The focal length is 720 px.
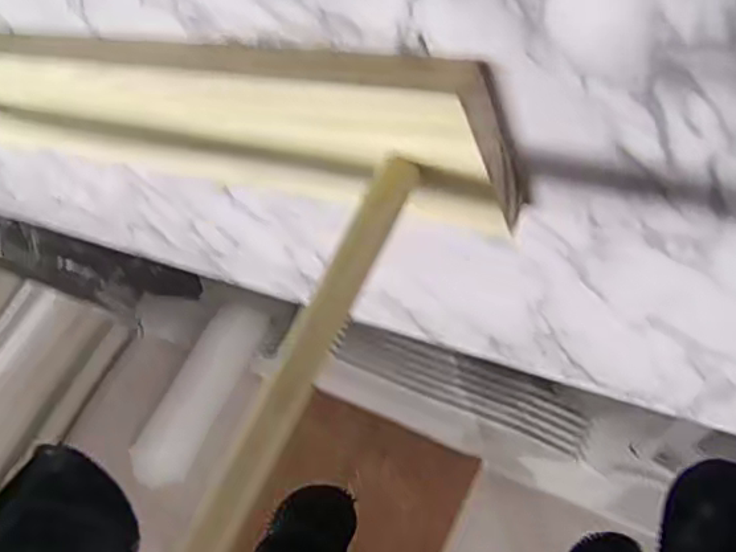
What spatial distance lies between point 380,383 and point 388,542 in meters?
0.113

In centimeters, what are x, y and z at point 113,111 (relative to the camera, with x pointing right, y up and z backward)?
(-11.5, 7.3, -33.4)

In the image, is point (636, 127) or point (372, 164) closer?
point (636, 127)

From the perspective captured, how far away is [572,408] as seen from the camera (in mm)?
474

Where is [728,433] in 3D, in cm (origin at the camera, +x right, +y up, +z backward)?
(22.1, -9.7, -44.0)

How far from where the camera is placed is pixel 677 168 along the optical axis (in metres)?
0.231

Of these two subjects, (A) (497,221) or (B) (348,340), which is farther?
(B) (348,340)

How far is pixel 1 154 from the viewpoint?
530mm

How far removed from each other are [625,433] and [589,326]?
0.444 feet

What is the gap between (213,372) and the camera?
565mm

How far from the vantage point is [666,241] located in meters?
0.269

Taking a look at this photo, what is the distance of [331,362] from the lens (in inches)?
21.23

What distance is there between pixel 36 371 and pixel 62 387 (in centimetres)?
4.1

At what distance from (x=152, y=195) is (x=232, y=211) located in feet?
0.214

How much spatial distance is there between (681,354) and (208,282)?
39.7 cm

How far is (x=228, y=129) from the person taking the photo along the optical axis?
30.0 centimetres

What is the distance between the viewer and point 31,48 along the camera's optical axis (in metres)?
0.323

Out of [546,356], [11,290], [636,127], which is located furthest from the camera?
[11,290]

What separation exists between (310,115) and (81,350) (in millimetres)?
457

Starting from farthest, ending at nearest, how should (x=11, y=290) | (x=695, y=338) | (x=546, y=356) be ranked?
(x=11, y=290) → (x=546, y=356) → (x=695, y=338)

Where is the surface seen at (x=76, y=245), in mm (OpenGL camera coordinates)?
(-282, 28, -699)

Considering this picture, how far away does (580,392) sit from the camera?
1.562 feet
